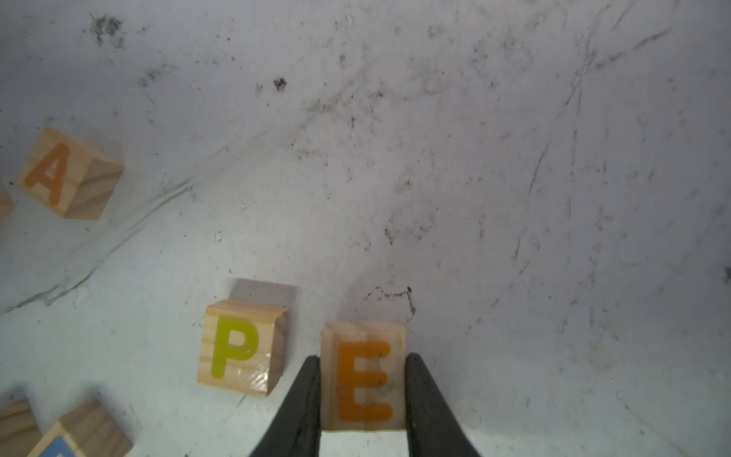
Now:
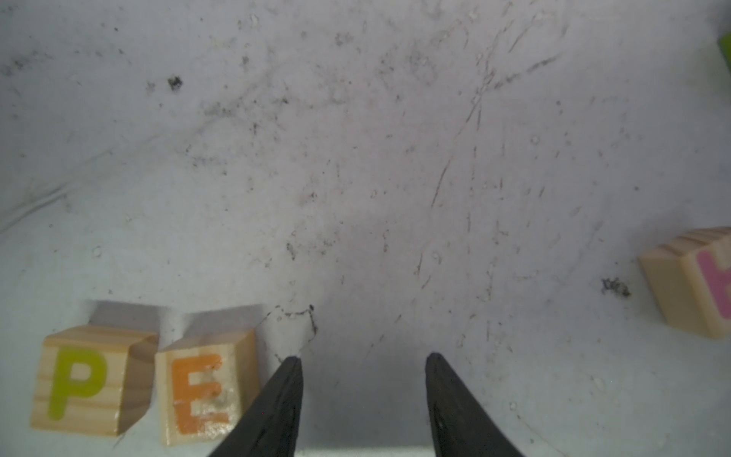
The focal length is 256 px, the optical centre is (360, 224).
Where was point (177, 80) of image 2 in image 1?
[282, 81]
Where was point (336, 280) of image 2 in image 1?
[433, 264]
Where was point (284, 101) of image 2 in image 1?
[380, 94]
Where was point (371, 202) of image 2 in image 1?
[466, 188]
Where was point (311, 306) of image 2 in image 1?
[409, 288]
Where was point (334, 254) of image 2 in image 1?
[430, 239]
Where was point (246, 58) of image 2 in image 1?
[343, 56]
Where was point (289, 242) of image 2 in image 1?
[387, 228]
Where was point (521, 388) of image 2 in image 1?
[630, 378]
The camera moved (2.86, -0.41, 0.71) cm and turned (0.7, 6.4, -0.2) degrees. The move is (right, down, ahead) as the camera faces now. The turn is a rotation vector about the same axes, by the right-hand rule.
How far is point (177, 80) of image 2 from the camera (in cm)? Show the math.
In image 1: (282, 81)
Lens distortion: small, but non-square pixels can throw off triangulation
Depth ≈ 11.0 cm
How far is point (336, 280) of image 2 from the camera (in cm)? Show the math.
In image 1: (433, 264)
Lens distortion: small
With the camera's turn undone = (433, 264) rotated by (-0.7, -6.4, 0.2) degrees = (403, 266)
Parallax in x = 403 − 336 = 67 px
Pixels from centre = 403 − 360 = 43 px
Depth = (focal length × move right − pixels from centre × move ahead) ÷ parallax = (256 × 2.86 − 43 × 0.71) ÷ 67 = (732.16 − 30.53) ÷ 67 = 701.63 ÷ 67 = 10.5 cm
